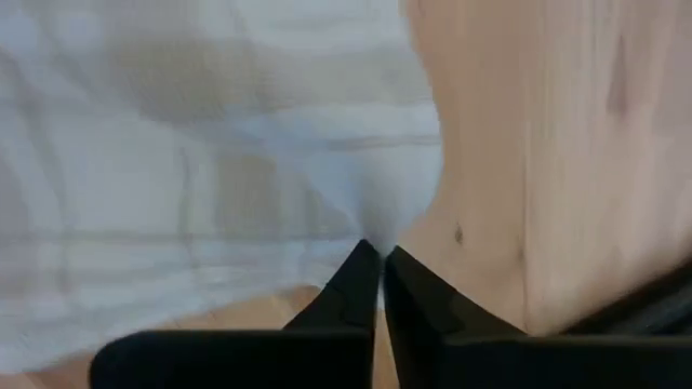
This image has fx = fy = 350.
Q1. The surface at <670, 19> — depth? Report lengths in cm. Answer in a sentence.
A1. The depth is 16.2 centimeters.

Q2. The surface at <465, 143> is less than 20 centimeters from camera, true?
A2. Yes.

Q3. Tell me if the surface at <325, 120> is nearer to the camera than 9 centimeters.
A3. No.

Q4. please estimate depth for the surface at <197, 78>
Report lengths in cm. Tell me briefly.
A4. 10.8 centimeters from the camera.

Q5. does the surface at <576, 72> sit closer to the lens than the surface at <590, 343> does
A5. No.

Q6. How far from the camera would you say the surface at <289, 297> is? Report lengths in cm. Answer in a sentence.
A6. The surface at <289, 297> sits about 14.9 centimeters away.

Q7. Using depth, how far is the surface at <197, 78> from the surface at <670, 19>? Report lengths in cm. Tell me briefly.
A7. 21.0 centimeters or so.

